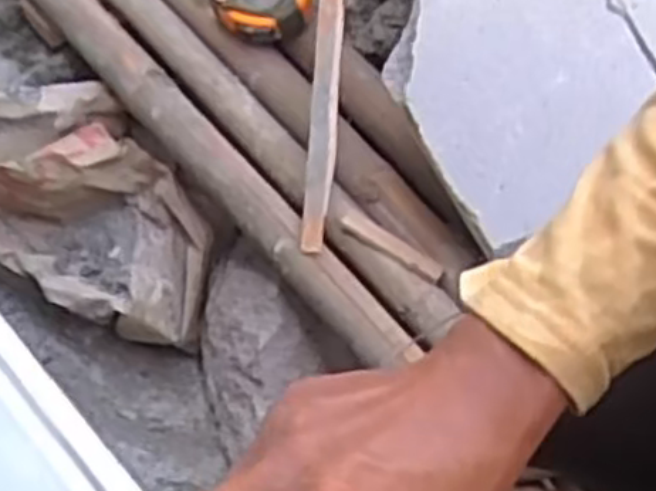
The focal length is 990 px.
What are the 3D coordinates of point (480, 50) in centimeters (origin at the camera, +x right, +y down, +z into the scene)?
(12.4, -15.9, 78.9)

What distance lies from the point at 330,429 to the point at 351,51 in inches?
27.79

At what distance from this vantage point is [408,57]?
80.3 centimetres

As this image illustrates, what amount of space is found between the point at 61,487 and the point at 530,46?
55.1 centimetres

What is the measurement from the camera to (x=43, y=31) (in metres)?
1.072

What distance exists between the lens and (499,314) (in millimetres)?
349

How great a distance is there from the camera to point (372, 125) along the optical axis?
951mm

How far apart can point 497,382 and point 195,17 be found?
753mm

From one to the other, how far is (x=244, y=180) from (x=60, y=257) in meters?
0.235

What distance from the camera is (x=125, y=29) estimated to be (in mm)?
1011

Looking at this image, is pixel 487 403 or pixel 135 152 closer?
pixel 487 403

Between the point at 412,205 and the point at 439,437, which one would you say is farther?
the point at 412,205

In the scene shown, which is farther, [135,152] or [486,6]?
[135,152]

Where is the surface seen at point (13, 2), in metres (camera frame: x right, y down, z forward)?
(-0.336, -0.262, 1.078)

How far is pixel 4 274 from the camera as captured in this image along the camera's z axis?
3.434 ft

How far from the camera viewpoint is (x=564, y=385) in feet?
1.100

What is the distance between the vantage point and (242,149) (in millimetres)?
947

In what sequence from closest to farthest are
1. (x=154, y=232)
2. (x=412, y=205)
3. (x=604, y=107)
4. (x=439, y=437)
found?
(x=439, y=437) < (x=604, y=107) < (x=412, y=205) < (x=154, y=232)

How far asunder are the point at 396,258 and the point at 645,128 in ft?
1.703

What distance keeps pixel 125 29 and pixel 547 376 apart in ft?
2.554

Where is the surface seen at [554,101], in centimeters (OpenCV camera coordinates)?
(18.5, -11.8, 79.2)

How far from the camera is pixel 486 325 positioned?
35.0cm

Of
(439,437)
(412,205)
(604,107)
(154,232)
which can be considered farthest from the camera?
(154,232)
